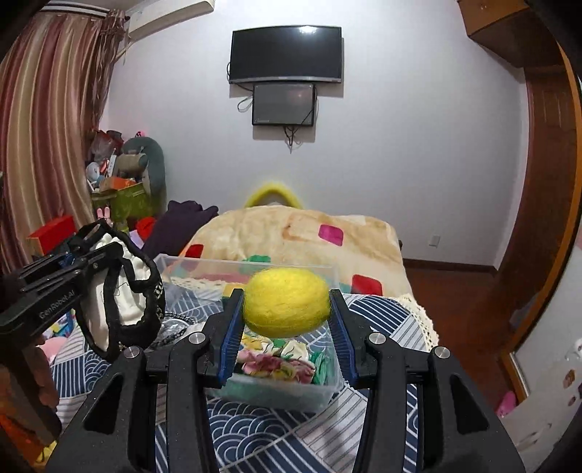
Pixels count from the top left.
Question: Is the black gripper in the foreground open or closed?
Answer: Open, with its fingers apart

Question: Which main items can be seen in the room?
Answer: Wall screens, curtain, clear bin, bed, yellow round object

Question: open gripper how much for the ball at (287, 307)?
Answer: 4.0cm

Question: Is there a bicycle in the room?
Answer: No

